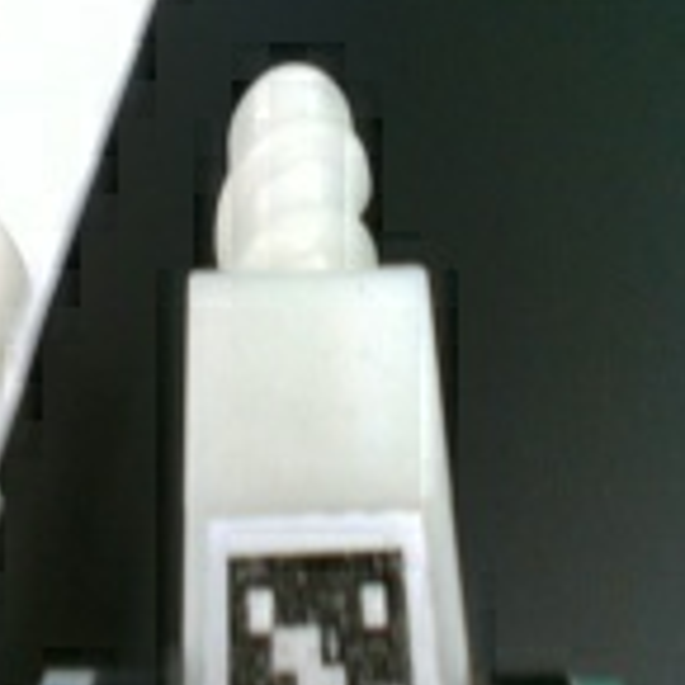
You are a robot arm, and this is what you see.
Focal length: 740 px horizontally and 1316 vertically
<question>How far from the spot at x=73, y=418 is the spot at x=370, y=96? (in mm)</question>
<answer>98 mm.</answer>
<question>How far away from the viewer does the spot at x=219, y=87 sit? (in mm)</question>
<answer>212 mm.</answer>
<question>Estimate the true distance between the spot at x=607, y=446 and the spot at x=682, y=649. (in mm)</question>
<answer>30 mm.</answer>
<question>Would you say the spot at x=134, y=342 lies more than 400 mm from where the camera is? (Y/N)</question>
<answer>N.</answer>
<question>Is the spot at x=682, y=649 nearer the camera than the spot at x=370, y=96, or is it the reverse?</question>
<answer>The spot at x=682, y=649.</answer>
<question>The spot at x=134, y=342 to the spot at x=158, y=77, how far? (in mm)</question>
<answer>52 mm.</answer>
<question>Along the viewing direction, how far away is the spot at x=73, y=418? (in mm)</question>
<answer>174 mm.</answer>
